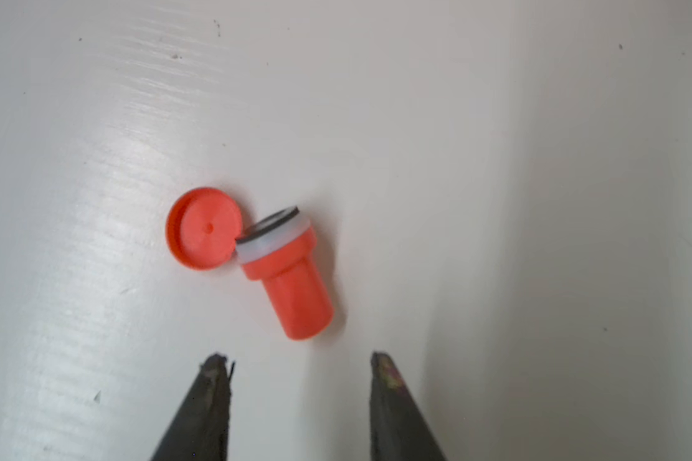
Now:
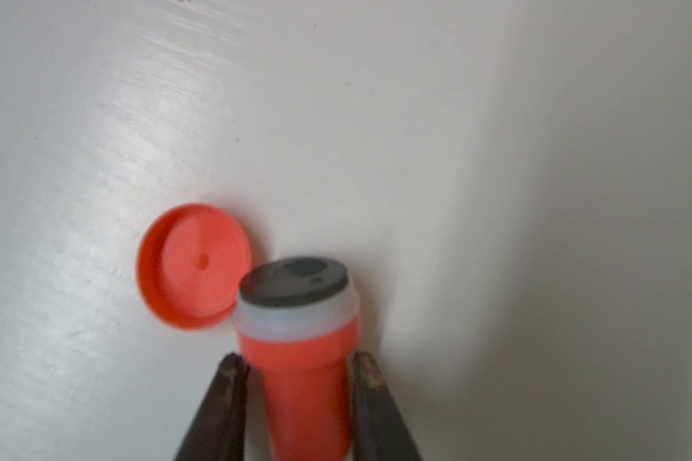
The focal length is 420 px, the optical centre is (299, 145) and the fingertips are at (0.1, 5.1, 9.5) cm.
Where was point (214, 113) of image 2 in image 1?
[207, 129]
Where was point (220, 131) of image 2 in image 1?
[212, 141]
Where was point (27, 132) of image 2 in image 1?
[78, 159]
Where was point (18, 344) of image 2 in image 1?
[86, 304]
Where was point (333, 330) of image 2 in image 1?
[295, 237]
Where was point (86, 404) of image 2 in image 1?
[138, 337]
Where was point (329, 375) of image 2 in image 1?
[300, 267]
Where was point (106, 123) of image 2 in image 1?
[132, 146]
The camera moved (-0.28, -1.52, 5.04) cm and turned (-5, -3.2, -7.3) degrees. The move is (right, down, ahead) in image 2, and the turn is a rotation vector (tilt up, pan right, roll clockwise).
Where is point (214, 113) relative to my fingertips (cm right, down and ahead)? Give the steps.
Same point in image 1: (207, 129)
Lens distortion: small
With the camera's turn undone = (207, 129) rotated by (5, 3.2, 7.3) degrees = (236, 82)
Shift in y = 82 - 113 = -31 px
Pixels from centre = 82 - 145 = -63 px
Depth = (focal length * move down - pixels from centre * move ahead) / shift = (420 * (-1.52) - (-63) * 5.04) / (-31) = (-638.4 - (-317.52)) / (-31) = -320.88 / (-31) = 10.4 cm
Right of the camera = (x - centre x) * depth / focal length = (214 - 299) * 10.4 / 420 = -2.1 cm
Down from the camera = (y - centre y) * depth / focal length = (113 - 145) * 10.4 / 420 = -0.8 cm
From the fingertips = (right, down, depth) - fingertips = (-2.1, -0.8, 10.4) - (0.1, 5.1, 9.5) = (-2.2, -5.9, 0.9) cm
Would closing now pinch that exact spot? no
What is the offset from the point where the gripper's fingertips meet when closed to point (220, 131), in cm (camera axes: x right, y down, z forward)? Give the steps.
Same point in image 1: (212, 141)
Lens distortion: small
With the camera's turn undone = (212, 141) rotated by (5, 3.2, 7.3) degrees = (239, 95)
Shift in y = 95 - 131 = -36 px
Pixels from centre = 95 - 145 = -50 px
Depth = (focal length * move down - pixels from centre * move ahead) / shift = (420 * (-1.52) - (-50) * 5.04) / (-36) = (-638.4 - (-252)) / (-36) = -386.4 / (-36) = 10.7 cm
Right of the camera = (x - centre x) * depth / focal length = (220 - 299) * 10.7 / 420 = -2.0 cm
Down from the camera = (y - centre y) * depth / focal length = (131 - 145) * 10.7 / 420 = -0.4 cm
From the fingertips = (right, down, depth) - fingertips = (-2.0, -0.4, 10.7) - (0.1, 5.1, 9.5) = (-2.1, -5.5, 1.2) cm
Would closing now pinch that exact spot? no
